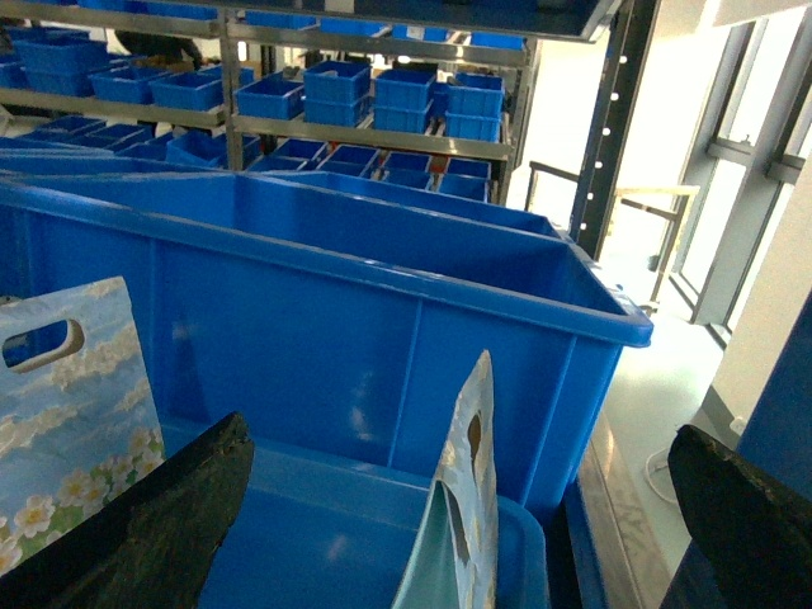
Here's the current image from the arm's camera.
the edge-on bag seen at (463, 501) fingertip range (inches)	3.1
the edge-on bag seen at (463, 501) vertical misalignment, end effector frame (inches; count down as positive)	2.7
